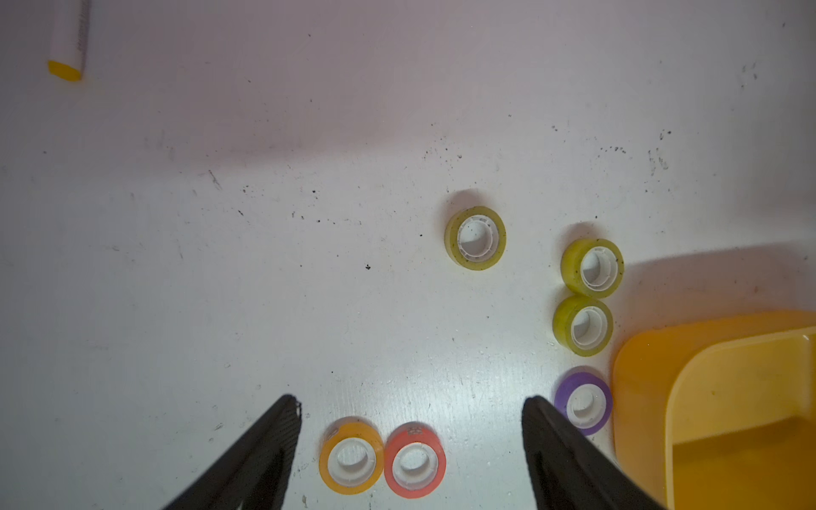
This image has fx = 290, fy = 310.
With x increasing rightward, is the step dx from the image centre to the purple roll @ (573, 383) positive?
yes
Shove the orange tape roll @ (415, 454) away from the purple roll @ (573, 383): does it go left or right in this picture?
left
